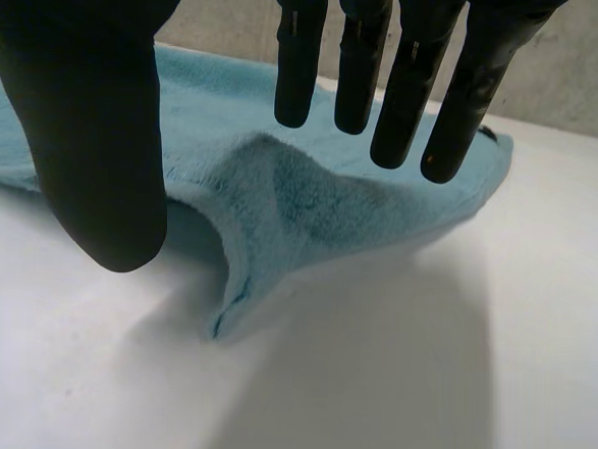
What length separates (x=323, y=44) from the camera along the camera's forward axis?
2.127 feet

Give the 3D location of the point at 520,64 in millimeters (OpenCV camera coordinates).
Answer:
(310, -224, 561)

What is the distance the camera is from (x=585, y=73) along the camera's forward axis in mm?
538

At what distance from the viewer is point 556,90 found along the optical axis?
557 millimetres

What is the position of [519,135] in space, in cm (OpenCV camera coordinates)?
(28.4, -11.5, 51.8)

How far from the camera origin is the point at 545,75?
0.554 m

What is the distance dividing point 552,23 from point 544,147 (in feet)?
0.594

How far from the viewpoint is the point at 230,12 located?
0.683m

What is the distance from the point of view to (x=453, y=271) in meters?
0.273

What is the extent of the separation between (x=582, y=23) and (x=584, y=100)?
98 millimetres

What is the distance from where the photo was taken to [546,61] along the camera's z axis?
1.800 feet

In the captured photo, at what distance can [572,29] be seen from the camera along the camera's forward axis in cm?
52.4

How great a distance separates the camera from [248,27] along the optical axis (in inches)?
26.82

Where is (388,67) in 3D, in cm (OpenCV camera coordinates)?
(14.0, -24.5, 62.6)

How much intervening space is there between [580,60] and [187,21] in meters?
0.624
